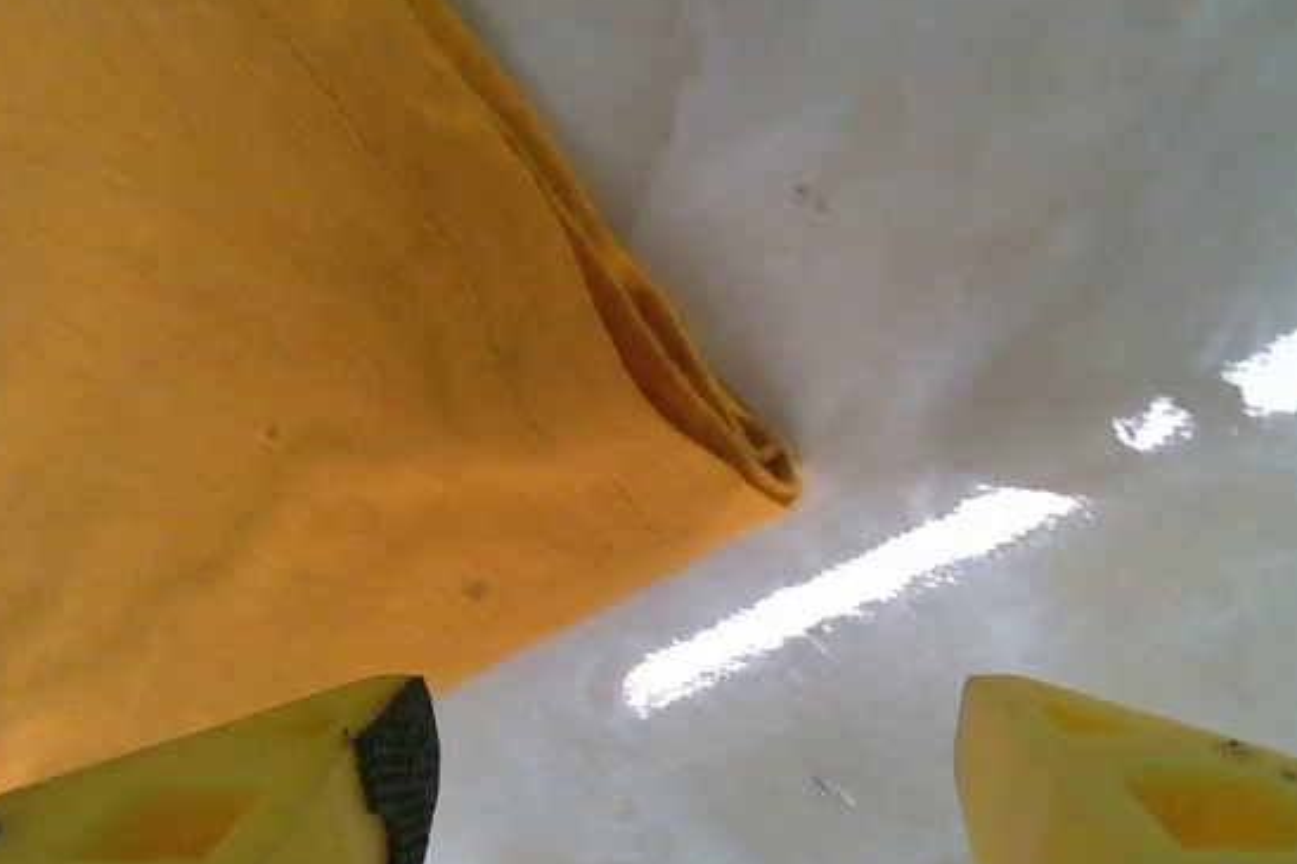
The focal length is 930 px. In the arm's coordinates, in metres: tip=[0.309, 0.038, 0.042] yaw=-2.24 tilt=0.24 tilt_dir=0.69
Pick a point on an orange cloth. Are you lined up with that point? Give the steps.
Orange cloth: at (318, 401)
Spot straight below the gripper: (752, 540)
Error right in the image: about -0.062 m
Error up in the image: about 0.015 m
Image right, in the arm's axes = (cos(yaw), sin(yaw)) = (cos(-2.24), sin(-2.24)) = (-0.620, -0.784)
Image up, in the arm's axes = (-sin(yaw), cos(yaw)) = (0.784, -0.620)
Move = error right * image right + error up * image up = -0.062 * (-0.620, -0.784) + 0.015 * (0.784, -0.620) = (0.050, 0.039) m
Target = tip + move = (0.309, 0.038) + (0.050, 0.039) = (0.359, 0.077) m
Length of the move = sqrt(0.050^2 + 0.039^2) = 0.063 m
Lined up (within 0.02 m)? 0.063 >= 0.02, so no
